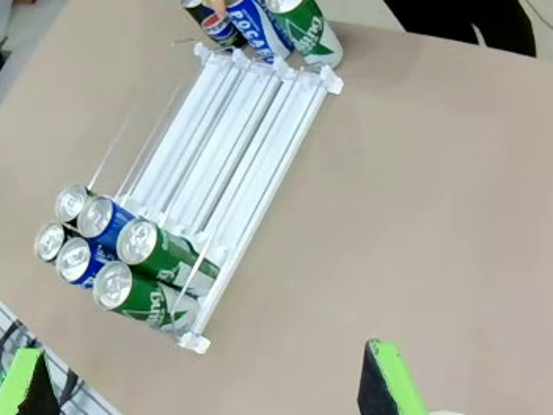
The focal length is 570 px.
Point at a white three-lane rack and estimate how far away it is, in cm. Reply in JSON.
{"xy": [209, 168], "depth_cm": 75.7}
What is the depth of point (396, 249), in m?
0.586
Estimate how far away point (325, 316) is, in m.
0.595
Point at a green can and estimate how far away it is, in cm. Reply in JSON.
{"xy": [292, 5], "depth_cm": 63.3}
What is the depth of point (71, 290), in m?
0.809
